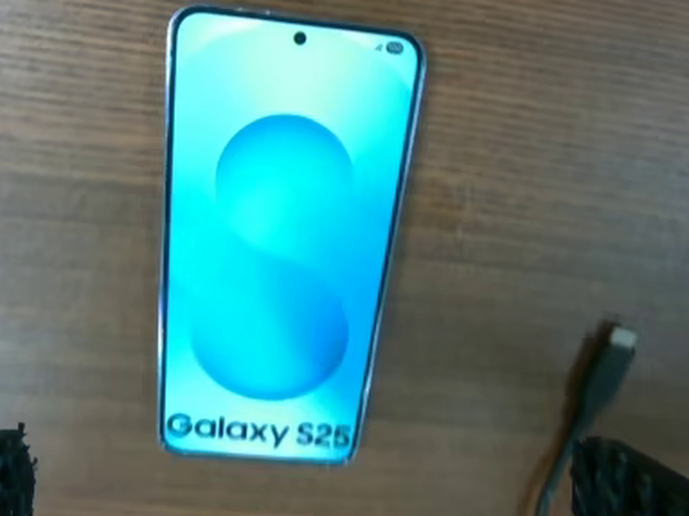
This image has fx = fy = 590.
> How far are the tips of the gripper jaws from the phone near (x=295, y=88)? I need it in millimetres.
105 millimetres
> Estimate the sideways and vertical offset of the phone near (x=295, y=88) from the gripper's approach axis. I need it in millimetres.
left 5 millimetres, up 44 millimetres
